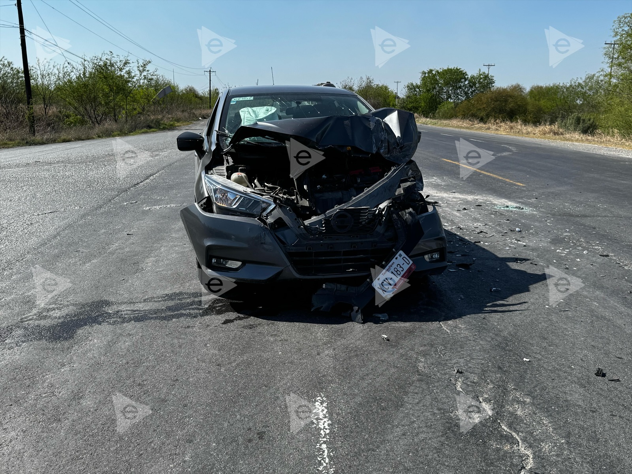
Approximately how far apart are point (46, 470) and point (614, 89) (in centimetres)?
3486

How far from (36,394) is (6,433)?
362mm

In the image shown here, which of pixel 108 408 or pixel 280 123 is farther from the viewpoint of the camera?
pixel 280 123

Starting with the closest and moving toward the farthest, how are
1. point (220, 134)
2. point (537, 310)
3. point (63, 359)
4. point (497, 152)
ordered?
point (63, 359) < point (537, 310) < point (220, 134) < point (497, 152)

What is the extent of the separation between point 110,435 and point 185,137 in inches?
149

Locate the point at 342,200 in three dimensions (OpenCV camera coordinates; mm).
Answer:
(222, -309, 4363)

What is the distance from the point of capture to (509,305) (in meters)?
4.14

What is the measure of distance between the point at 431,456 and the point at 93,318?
109 inches

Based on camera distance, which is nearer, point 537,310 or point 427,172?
point 537,310

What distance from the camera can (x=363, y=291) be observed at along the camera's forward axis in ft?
13.0

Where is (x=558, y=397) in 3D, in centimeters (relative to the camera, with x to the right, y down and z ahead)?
(130, 86, 277)

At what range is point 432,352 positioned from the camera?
10.8ft

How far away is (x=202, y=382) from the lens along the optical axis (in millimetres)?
2979

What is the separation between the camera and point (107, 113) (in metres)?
42.7

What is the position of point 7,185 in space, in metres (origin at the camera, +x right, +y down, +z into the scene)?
(-6.42, -1.06, 10.73)

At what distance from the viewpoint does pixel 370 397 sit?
2.79 m

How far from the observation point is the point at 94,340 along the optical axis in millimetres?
3553

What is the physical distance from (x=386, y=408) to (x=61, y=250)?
4.60 metres

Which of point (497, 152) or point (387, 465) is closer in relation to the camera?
point (387, 465)

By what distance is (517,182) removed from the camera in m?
10.6

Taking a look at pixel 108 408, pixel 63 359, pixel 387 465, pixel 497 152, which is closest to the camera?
pixel 387 465

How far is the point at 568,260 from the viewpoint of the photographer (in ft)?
17.5

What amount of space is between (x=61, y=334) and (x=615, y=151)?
20323mm
